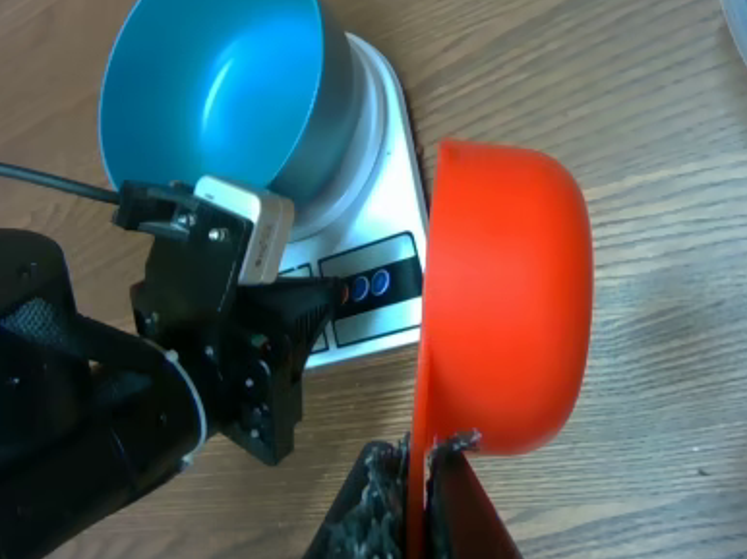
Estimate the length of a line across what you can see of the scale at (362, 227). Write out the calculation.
Physical size ≈ 19.6 cm
Edges: (346, 359), (368, 45)
Size in the image = sqrt((368 - 346)^2 + (359 - 45)^2) = 315 px
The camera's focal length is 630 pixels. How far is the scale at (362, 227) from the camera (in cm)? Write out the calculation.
Depth = focal length * physical size / size in the image = 630 * 19.6 / 315 = 39.2 cm
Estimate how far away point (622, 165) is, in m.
0.339
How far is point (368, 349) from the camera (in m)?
0.375
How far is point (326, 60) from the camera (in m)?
0.311
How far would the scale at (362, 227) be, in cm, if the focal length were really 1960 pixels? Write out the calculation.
Depth = focal length * physical size / size in the image = 1960 * 19.6 / 315 = 122.0 cm
